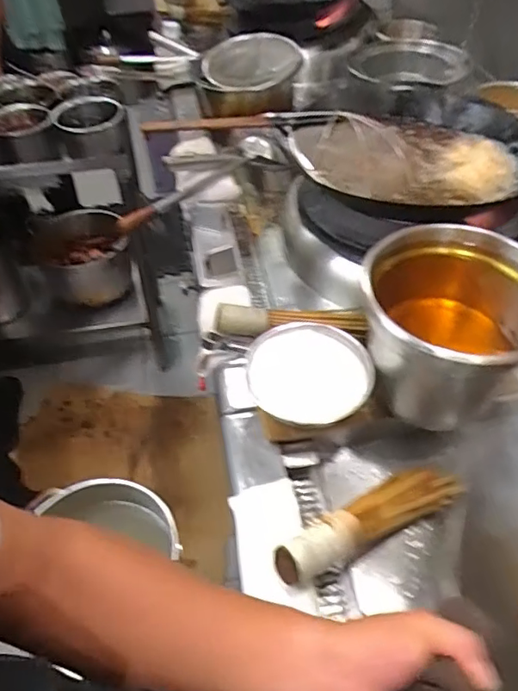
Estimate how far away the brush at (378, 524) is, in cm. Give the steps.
Opposite edges: (278, 575), (451, 475)
Real size across the view ≈ 24.4 cm
Size in the image = √((451 - 278)² + (575 - 475)²) = 200 px
Focal length ≈ 530 px
Distance from the camera = focal length · real size / size in the image = 530 · 24.4 / 200 = 64.7 cm
